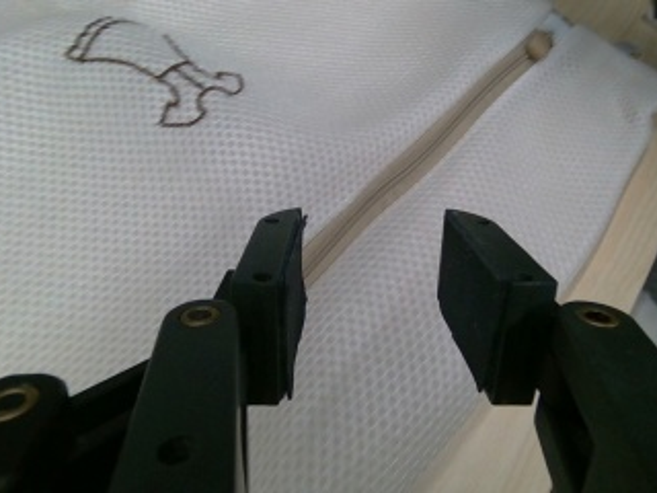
Q1. what's the real distance the point at (356, 206) to the zipper @ (421, 148)
(in mm) Number only.
A1. 50

Q2. So which is further, the point at (345, 62) or the point at (356, 206)?
A2. point at (345, 62)

Q3. Find how much deeper the point at (653, 60) is than the zipper @ (421, 148) in this image. (in mm) Number only.
A3. 55

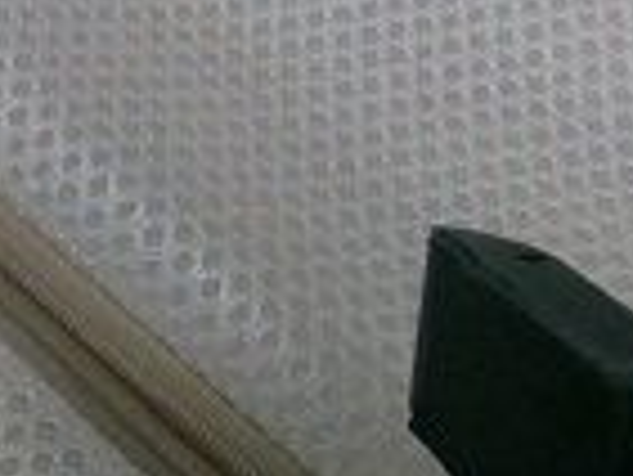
Q4. what's the real distance the zipper @ (65, 348) to the point at (527, 235)
(in mm) Number only.
A4. 74

Q5. So which is further, the zipper @ (65, 348) or the point at (527, 235)?
A5. point at (527, 235)

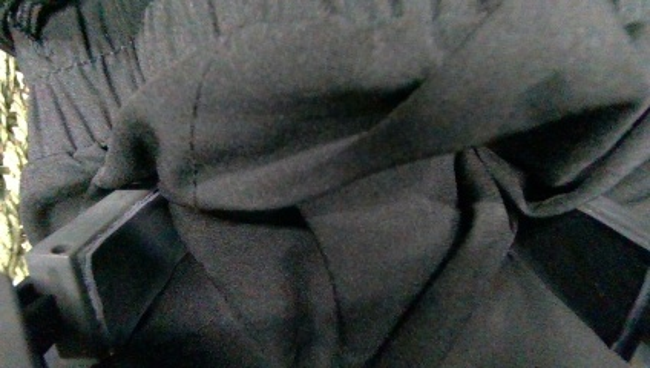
Q6. what's the real distance the point at (85, 164) to the point at (86, 141)
(in mm) Number only.
A6. 7

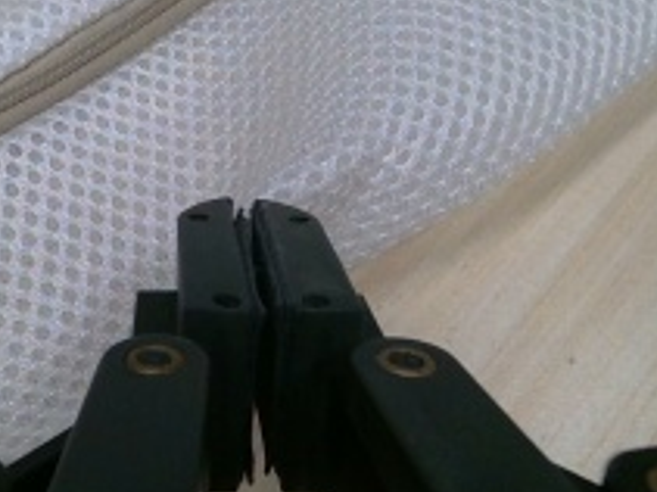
Q7. what's the real distance the netting @ (474, 26) to the point at (611, 42)
(in mm) Number only.
A7. 31

